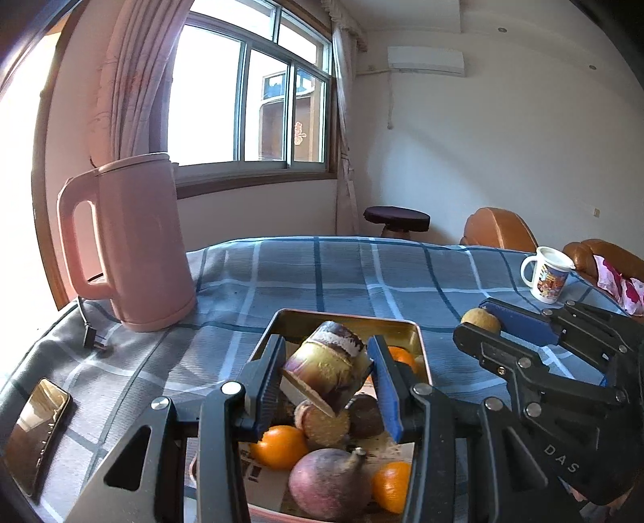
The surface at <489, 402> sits 6.2 cm from the camera.
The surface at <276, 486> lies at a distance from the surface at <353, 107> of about 293.1 cm.
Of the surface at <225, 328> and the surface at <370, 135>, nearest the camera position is the surface at <225, 328>.
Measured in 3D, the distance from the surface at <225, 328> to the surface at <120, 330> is 17.1 cm.
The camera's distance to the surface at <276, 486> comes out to 12.4 cm.
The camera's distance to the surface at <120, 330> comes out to 25.8 cm.
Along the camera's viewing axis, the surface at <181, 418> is 6.2 cm out.
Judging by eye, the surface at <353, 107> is 223.0 cm from the camera.
